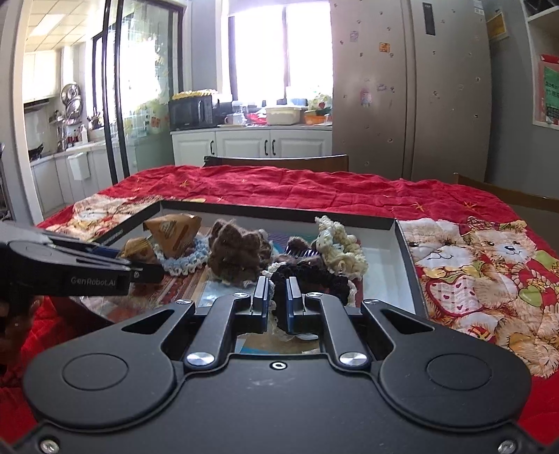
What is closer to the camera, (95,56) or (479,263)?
(479,263)

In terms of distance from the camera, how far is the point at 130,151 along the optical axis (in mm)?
1811

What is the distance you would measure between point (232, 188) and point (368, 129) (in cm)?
101.3

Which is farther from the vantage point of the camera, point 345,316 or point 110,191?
point 110,191

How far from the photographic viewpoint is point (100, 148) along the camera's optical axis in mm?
2109

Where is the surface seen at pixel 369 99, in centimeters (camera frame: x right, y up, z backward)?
(46.7, 61.9, -117.7)

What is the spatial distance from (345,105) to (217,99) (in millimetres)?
1115

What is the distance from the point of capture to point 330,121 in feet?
5.657

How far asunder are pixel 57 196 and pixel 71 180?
0.510 meters

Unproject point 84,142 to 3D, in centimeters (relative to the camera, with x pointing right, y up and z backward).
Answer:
(-263.8, 105.4, -272.4)

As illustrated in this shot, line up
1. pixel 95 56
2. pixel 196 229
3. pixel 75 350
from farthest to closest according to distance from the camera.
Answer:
1. pixel 95 56
2. pixel 196 229
3. pixel 75 350

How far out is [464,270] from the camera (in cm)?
22.6

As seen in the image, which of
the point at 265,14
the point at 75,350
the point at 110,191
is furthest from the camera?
the point at 265,14

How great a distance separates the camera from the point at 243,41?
6.490 feet

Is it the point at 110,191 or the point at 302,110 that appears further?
the point at 302,110

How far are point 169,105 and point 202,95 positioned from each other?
0.382 meters

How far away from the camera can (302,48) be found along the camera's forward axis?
1.853 m

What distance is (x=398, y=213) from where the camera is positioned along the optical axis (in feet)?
1.236

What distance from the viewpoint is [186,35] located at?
1938 millimetres

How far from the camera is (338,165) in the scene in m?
0.714

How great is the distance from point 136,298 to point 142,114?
2.136 meters

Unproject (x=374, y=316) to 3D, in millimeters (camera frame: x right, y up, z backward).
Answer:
(31, -31, -76)

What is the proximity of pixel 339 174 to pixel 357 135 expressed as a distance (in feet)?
2.747
